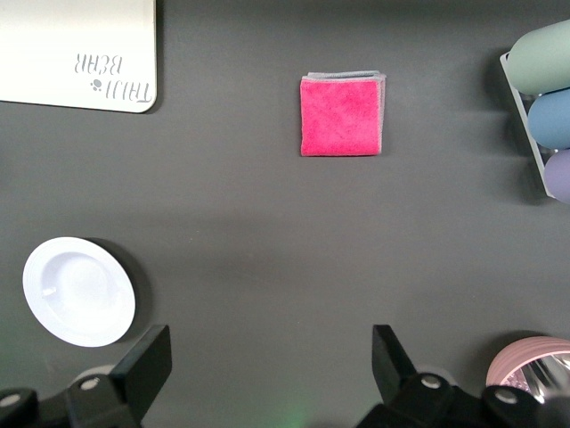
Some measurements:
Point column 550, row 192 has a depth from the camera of 47 centimeters.
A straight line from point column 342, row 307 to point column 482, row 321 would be 24 centimeters long.
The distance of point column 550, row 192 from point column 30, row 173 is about 84 centimeters.
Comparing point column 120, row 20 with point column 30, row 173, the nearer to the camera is point column 120, row 20.
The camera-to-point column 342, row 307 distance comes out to 60 centimeters.
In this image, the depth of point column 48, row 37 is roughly 55 centimeters.
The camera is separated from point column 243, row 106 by 54 centimeters.
